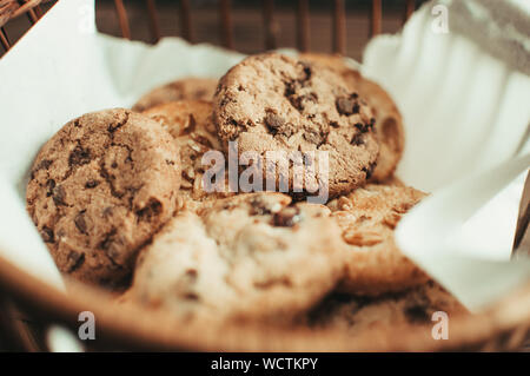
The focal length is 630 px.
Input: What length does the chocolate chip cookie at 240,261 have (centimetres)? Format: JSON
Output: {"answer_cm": 7}
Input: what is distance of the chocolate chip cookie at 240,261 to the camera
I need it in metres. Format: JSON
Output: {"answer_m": 0.22}
